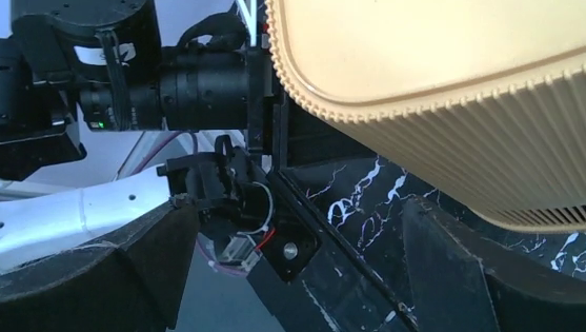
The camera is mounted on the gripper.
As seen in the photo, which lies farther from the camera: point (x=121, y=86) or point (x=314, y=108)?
point (x=121, y=86)
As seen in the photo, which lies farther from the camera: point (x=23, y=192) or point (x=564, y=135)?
point (x=23, y=192)
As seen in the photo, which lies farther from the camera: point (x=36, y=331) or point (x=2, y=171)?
point (x=2, y=171)
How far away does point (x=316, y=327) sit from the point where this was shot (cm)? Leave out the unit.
51.4
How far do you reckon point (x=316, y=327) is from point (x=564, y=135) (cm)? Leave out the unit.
39.9
